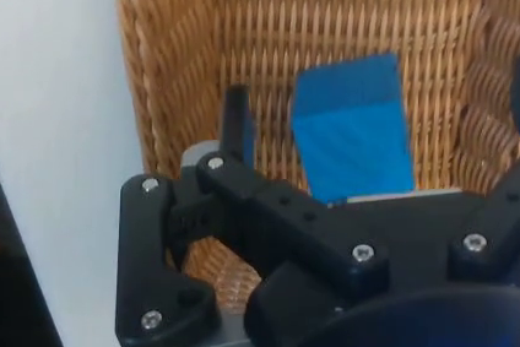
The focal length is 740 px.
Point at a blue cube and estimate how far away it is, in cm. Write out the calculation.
Position in the image: (350, 126)
Edges: (294, 137), (405, 121)
Span in pixels = √((405 − 294)² + (137 − 121)²) = 112 px
Actual span ≈ 5.0 cm
Depth = focal length × actual span ÷ span in pixels = 740 × 5.0 ÷ 112 = 33.0 cm
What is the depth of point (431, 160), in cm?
40.2
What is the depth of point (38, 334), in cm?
149.6
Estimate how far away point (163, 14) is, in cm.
32.2
